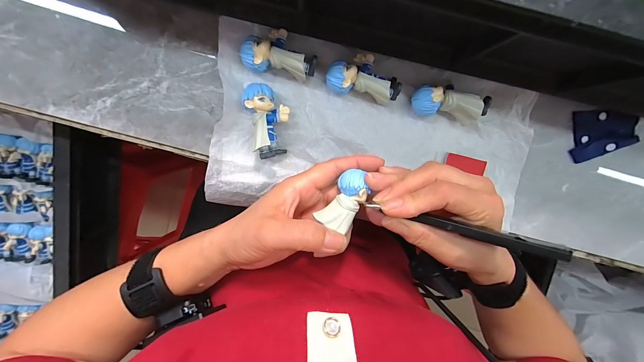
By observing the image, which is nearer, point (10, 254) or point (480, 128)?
point (480, 128)

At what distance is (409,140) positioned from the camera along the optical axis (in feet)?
0.843

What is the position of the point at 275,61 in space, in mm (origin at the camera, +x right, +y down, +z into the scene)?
(-37, -95, 217)

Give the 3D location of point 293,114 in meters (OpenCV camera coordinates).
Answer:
(-0.025, -0.059, 0.241)

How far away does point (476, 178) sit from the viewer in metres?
0.201

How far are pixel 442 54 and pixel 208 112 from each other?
20.5 centimetres

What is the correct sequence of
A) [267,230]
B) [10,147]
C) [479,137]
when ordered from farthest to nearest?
[10,147]
[479,137]
[267,230]

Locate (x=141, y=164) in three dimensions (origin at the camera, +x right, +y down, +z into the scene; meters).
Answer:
(-0.324, -0.030, 0.493)

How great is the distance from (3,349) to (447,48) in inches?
16.18

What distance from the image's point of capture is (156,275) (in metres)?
0.211

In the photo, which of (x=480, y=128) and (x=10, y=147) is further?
(x=10, y=147)

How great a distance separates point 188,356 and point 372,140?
0.205 m

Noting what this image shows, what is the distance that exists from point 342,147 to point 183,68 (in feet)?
0.498

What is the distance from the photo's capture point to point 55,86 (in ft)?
0.743

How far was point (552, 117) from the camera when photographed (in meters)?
0.265

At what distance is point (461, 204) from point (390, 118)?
0.105 m

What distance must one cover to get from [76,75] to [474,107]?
1.092ft

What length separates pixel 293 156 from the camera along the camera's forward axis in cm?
25.2

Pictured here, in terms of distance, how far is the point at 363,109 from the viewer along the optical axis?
0.249 meters

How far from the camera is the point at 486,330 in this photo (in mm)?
307

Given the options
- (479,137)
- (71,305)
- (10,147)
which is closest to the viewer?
(71,305)

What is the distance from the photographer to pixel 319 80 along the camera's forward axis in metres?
0.242

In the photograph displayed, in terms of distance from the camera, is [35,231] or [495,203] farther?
[35,231]
